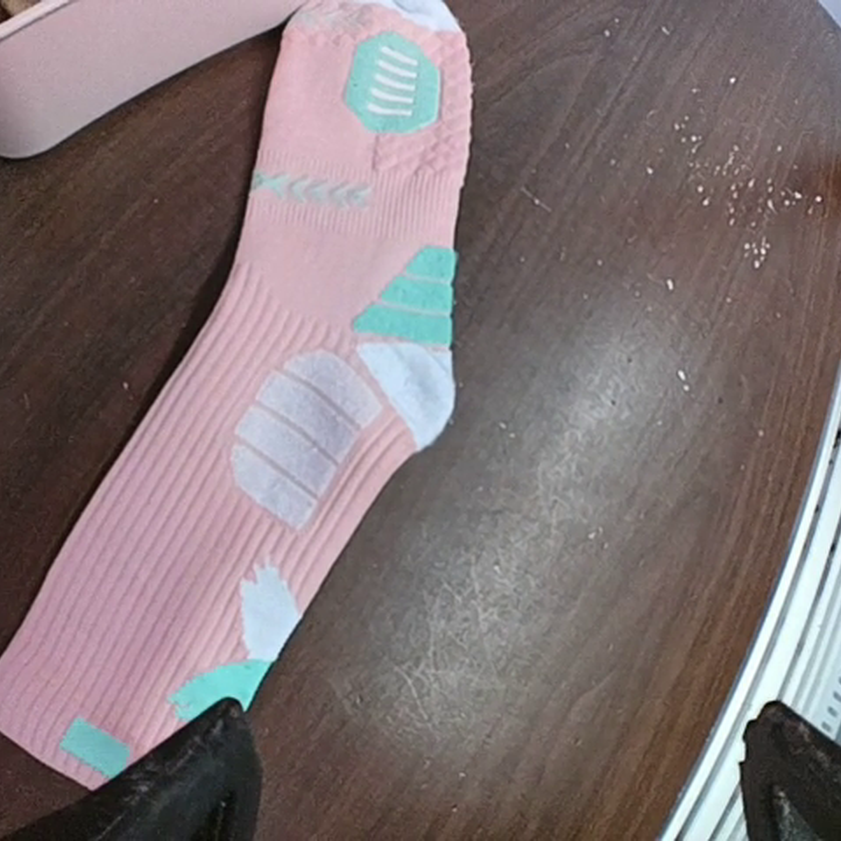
1. From the point of view of a person staring straight into this camera, is the pink tray seen at (77, 79) toward their right or left? Return JSON.
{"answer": "right"}
2. Would the pink tray seen at (77, 79) be cut away before the middle if you cropped the photo bit by bit from its left side? Return JSON.
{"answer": "yes"}
